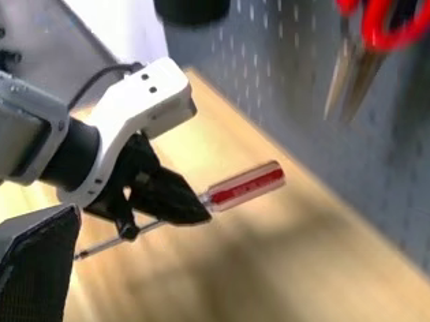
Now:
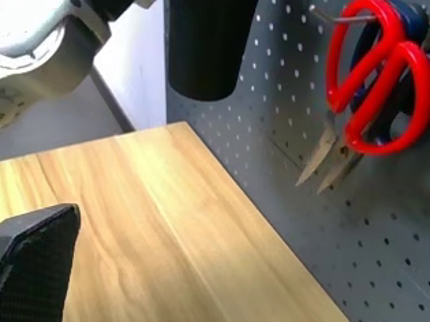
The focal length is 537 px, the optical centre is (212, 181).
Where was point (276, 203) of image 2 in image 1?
[296, 136]
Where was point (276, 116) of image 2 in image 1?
[281, 41]
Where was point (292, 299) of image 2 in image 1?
[327, 231]
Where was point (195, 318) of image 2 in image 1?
[225, 265]
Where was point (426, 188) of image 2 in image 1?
out of view
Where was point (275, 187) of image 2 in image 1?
[292, 118]
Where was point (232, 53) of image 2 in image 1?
out of view
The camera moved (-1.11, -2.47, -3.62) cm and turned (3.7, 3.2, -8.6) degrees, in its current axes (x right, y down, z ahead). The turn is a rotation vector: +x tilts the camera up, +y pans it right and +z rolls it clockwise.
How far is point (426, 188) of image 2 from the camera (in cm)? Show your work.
Match in image 1: out of view, so can't triangulate
Estimated depth ≈ 35.8 cm
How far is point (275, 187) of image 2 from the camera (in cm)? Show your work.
Match in image 1: (292, 118)
Lens distortion: small
Without the rotation = (292, 118) rotated by (-3.7, -3.2, 8.6) degrees = (267, 163)
Disparity in y = 163 − 187 = -24 px
Pixels from centre = 163 − 181 = -18 px
Depth = (focal length × move down − pixels from centre × move ahead) ÷ disparity = (537 × (-2.47) − (-18) × (-3.62)) ÷ (-24) = (-1326.39 − 65.16) ÷ (-24) = -1391.55 ÷ (-24) = 58.0 cm
